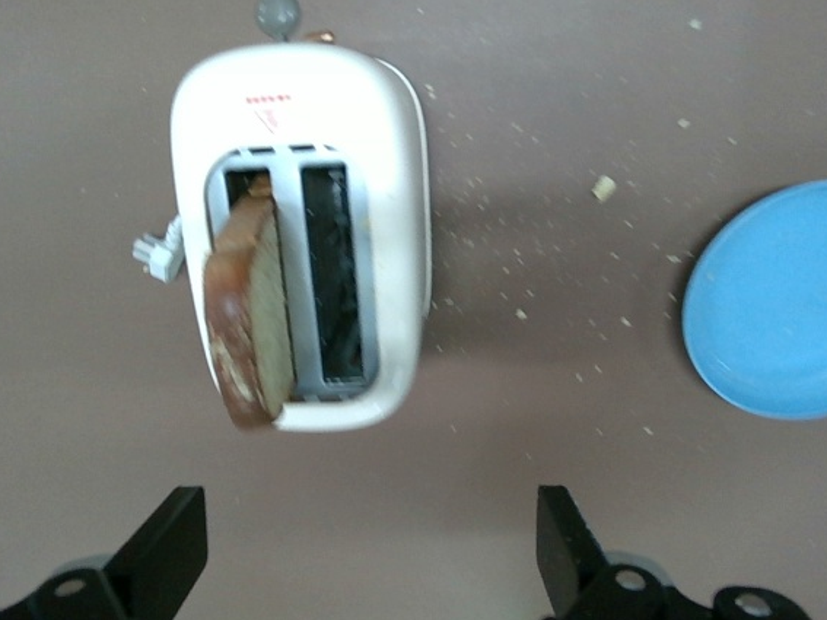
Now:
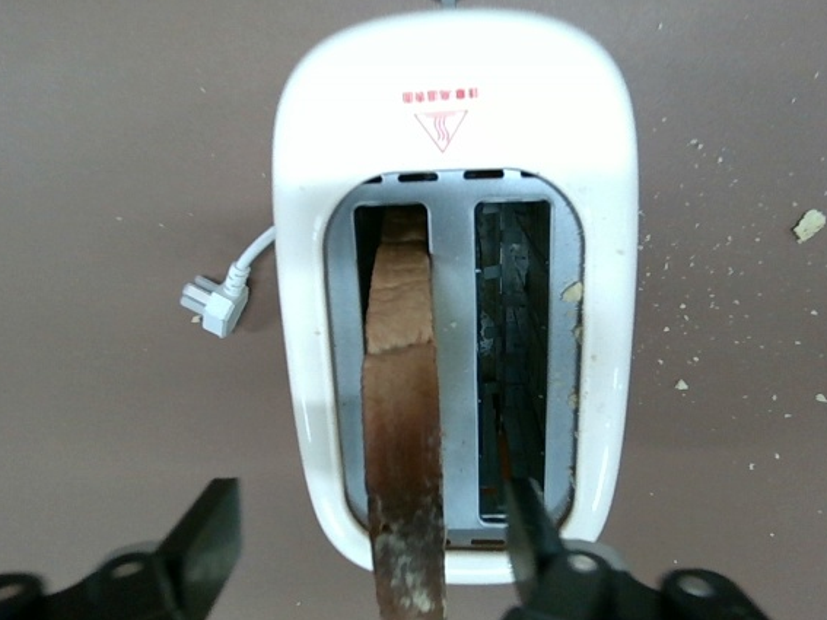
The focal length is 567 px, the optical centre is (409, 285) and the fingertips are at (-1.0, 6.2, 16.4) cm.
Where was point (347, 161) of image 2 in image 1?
[216, 140]
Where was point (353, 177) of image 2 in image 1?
[220, 150]
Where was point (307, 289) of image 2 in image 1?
[197, 226]
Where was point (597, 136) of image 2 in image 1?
[368, 122]
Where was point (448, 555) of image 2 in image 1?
[301, 405]
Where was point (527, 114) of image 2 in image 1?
[323, 109]
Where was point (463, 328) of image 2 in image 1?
[298, 250]
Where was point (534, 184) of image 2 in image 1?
[335, 154]
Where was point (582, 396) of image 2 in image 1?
[376, 293]
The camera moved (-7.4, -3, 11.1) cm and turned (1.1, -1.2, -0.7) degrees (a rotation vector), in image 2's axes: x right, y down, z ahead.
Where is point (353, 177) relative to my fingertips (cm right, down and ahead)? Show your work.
Match in image 1: (220, 150)
Lens distortion: small
Corrected for the turn = (220, 150) rotated by (-1.1, 1.2, 0.7) degrees = (235, 160)
Disparity in x = 235 - 353 = -118 px
Pixels from centre = 235 - 409 = -174 px
Depth = (focal length * move right - pixels from centre * move ahead) / disparity = (567 * (-7.4) - (-174) * 11.1) / (-118) = (-4195.8 - (-1931.4)) / (-118) = -2264.4 / (-118) = 19.2 cm
Right of the camera = (x - centre x) * depth / focal length = (353 - 409) * 19.2 / 567 = -1.9 cm
Down from the camera = (y - centre y) * depth / focal length = (177 - 285) * 19.2 / 567 = -3.7 cm
From the fingertips = (right, down, depth) - fingertips = (-1.9, -3.7, 19.2) - (-1.0, 6.2, 16.4) = (-0.9, -9.9, 2.8) cm
Between the fingers? no
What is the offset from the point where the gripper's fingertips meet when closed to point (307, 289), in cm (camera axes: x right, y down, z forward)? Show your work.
Match in image 1: (197, 226)
Lens distortion: small
Corrected for the turn = (197, 226) rotated by (-1.1, 1.2, 0.7) degrees = (211, 235)
Disparity in x = 211 - 307 = -96 px
Pixels from centre = 211 - 409 = -198 px
Depth = (focal length * move right - pixels from centre * move ahead) / disparity = (567 * (-7.4) - (-198) * 11.1) / (-96) = (-4195.8 - (-2197.8)) / (-96) = -1998 / (-96) = 20.8 cm
Right of the camera = (x - centre x) * depth / focal length = (307 - 409) * 20.8 / 567 = -3.7 cm
Down from the camera = (y - centre y) * depth / focal length = (289 - 285) * 20.8 / 567 = 0.1 cm
From the fingertips = (right, down, depth) - fingertips = (-3.7, 0.1, 20.8) - (-1.0, 6.2, 16.4) = (-2.7, -6.1, 4.4) cm
Between the fingers? no
